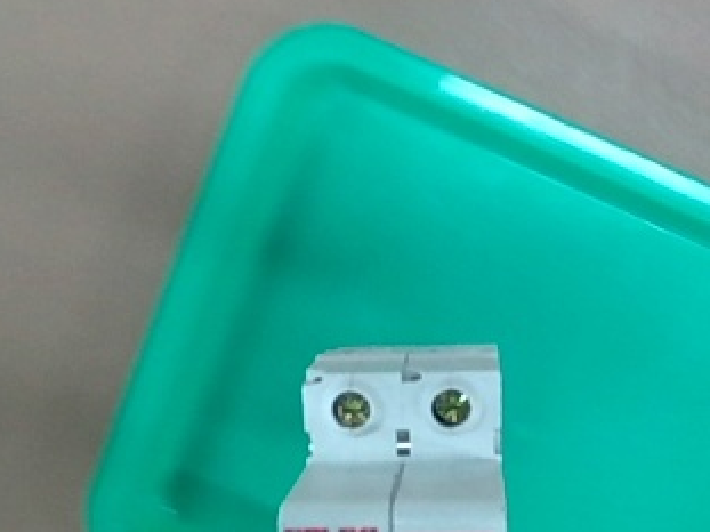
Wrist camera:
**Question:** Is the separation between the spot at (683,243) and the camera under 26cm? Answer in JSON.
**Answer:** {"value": false}

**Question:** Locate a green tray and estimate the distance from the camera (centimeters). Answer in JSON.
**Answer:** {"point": [638, 391], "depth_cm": 37.8}

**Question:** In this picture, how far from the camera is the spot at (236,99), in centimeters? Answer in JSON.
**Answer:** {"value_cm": 36.2}

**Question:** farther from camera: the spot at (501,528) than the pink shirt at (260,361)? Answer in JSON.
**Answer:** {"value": null}

